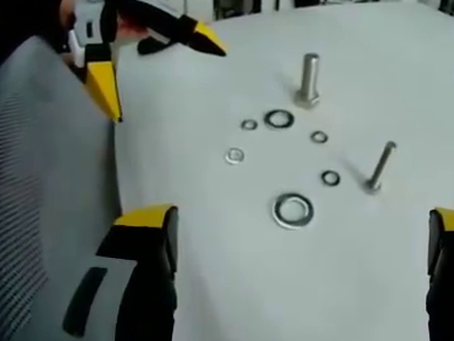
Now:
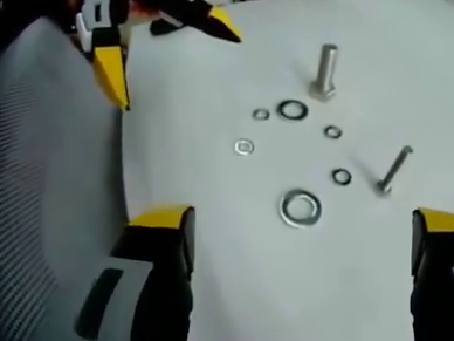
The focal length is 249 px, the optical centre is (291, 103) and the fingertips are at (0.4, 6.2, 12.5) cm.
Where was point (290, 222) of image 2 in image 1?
[283, 223]
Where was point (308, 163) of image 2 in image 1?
[297, 167]
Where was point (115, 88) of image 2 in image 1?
[108, 100]
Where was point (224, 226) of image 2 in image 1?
[218, 232]
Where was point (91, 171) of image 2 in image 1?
[87, 186]
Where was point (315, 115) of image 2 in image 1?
[301, 122]
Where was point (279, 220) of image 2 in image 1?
[272, 223]
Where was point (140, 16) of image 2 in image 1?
[129, 35]
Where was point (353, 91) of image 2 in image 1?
[338, 98]
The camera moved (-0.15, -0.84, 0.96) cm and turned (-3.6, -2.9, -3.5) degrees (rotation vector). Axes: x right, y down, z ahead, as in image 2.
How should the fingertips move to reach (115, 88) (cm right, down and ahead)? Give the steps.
In image 1: (108, 100)
Lens distortion: large, but it mostly cancels out here
Without the rotation = (108, 100) rotated by (3.6, 2.9, 3.5) degrees = (127, 74)
Shift in y = 74 - 88 = -14 px
Pixels from centre = 74 - 103 = -29 px
Depth = (focal length * move down - pixels from centre * move ahead) / shift = (249 * (-0.84) - (-29) * 0.96) / (-14) = (-209.16 - (-27.84)) / (-14) = -181.32 / (-14) = 13.0 cm
Right of the camera ~ -11.2 cm
Down from the camera ~ -0.9 cm
Offset = (right, down, depth) - fingertips = (-11.2, -0.9, 13.0) - (0.4, 6.2, 12.5) = (-11.6, -7.1, 0.5) cm
Between the fingers? no
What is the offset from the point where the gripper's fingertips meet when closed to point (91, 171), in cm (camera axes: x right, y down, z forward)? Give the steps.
In image 1: (87, 186)
Lens distortion: too large to triangulate
Depth by eye ~ 18.2 cm
Right of the camera ~ -19.9 cm
Down from the camera ~ 6.8 cm
Offset = (right, down, depth) - fingertips = (-19.9, 6.8, 18.2) - (0.4, 6.2, 12.5) = (-20.3, 0.6, 5.7) cm
Between the fingers? no
